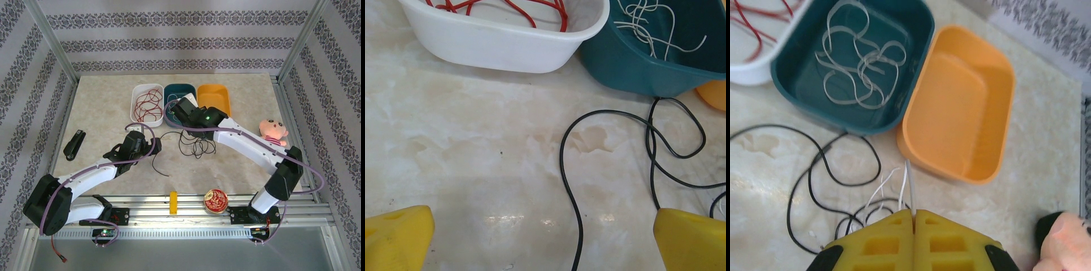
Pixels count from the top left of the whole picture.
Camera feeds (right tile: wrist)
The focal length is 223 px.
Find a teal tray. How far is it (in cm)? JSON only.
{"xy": [919, 34], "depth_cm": 37.0}
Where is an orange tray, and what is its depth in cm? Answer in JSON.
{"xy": [961, 108], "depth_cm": 40.4}
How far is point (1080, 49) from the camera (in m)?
0.50
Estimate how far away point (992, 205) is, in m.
0.38
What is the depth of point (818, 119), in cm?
30.9
